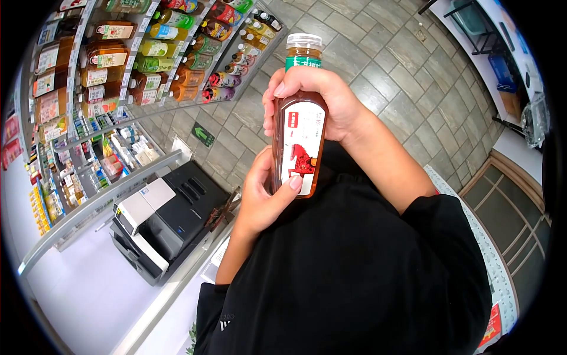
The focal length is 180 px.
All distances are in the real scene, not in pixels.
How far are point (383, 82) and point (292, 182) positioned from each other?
125.4 centimetres

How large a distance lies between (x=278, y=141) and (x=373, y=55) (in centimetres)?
127.2

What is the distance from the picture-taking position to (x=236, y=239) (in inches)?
11.12

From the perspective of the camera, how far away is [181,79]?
0.781 meters

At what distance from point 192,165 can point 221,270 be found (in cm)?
160.1

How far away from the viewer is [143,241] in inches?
38.81

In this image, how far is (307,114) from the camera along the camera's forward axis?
0.595ft

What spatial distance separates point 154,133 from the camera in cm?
180.8

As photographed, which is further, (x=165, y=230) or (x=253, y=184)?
(x=165, y=230)

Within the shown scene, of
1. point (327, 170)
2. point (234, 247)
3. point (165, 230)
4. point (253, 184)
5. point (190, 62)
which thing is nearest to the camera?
point (253, 184)

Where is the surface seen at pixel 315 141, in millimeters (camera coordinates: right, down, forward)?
(38, -36, 199)

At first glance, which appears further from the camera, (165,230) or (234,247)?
(165,230)

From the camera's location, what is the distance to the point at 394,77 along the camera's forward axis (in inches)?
38.50

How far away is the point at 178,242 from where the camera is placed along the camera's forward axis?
1193 mm

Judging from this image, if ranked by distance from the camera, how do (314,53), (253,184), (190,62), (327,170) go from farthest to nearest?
(190,62)
(327,170)
(253,184)
(314,53)

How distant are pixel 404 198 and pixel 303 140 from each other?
194mm

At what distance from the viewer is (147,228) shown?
4.151 ft

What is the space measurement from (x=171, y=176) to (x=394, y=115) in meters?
1.895

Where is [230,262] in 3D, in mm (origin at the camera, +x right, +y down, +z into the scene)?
(-95, 167, 301)

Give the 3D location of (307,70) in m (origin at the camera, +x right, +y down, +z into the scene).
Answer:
(0.025, -0.097, 0.151)

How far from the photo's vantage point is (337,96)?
0.162 metres

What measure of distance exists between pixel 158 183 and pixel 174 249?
1.842ft

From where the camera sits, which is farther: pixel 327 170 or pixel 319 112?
pixel 327 170
